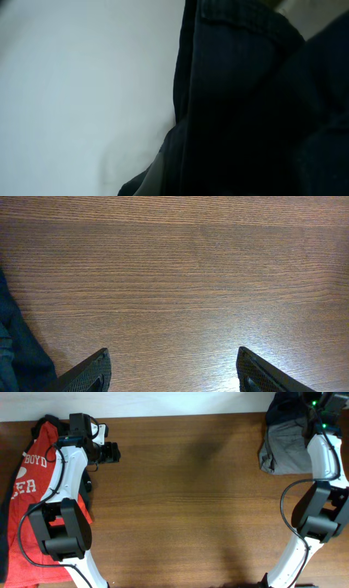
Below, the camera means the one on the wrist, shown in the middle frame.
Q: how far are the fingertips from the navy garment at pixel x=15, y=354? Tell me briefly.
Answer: Straight-line range from the fingertips to the navy garment at pixel x=15, y=354: 17.3 centimetres.
